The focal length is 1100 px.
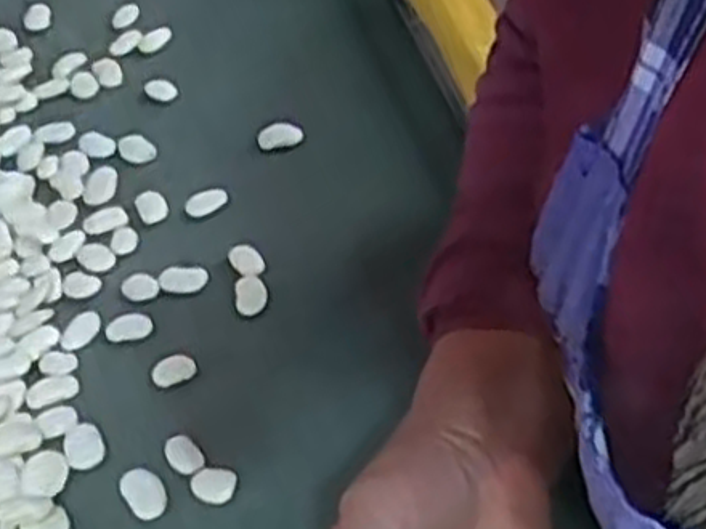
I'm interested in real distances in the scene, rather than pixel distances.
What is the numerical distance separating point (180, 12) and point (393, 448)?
0.428 m

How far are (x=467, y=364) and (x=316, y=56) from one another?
30.4cm

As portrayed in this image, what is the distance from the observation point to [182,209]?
593 millimetres

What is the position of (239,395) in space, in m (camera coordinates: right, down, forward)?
(-0.053, 0.061, 0.508)

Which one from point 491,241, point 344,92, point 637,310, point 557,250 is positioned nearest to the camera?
point 637,310

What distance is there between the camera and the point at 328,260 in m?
0.552

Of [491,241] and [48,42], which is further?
[48,42]

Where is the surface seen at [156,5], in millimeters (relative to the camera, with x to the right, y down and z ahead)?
(-129, -170, 717)

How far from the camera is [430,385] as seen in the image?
1.332 ft

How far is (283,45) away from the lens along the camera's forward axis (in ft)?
2.248

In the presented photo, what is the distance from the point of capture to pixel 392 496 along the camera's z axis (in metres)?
0.359

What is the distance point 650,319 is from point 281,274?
0.996 ft

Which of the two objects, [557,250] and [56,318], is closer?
[557,250]

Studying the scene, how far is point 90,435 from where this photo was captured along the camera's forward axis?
1.627 feet

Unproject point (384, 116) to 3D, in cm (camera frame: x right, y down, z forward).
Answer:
(1.8, -8.4, 62.6)

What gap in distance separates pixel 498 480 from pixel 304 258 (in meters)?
0.205

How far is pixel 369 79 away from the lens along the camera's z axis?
25.26 inches

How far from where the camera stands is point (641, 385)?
279 millimetres

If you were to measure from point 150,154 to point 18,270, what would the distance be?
0.104 metres

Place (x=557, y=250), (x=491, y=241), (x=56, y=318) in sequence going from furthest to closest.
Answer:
1. (x=56, y=318)
2. (x=491, y=241)
3. (x=557, y=250)

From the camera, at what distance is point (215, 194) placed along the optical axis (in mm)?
593

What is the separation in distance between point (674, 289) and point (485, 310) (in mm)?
146

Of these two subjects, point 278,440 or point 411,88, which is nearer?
point 278,440
